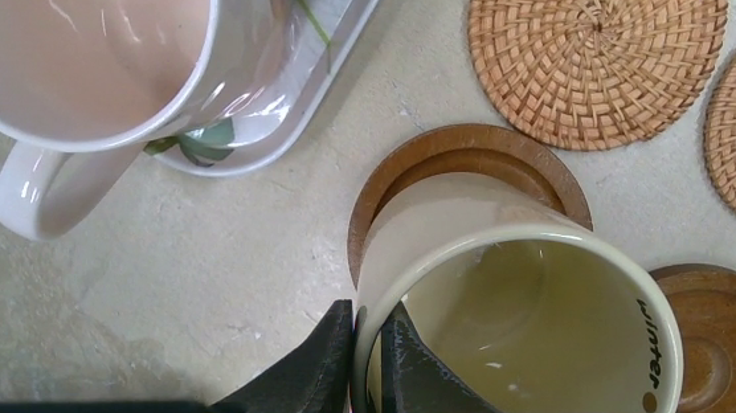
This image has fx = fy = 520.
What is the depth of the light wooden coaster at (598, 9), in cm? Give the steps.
True size ≈ 10.6 cm
Edge pixels: (469, 26), (723, 26)
Size in the image = 723 - 469 = 254 px
Distance = focal length * true size / size in the image = 520 * 10.6 / 254 = 21.7 cm
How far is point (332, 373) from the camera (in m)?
0.090
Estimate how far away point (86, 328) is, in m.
0.254
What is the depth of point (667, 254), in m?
0.240
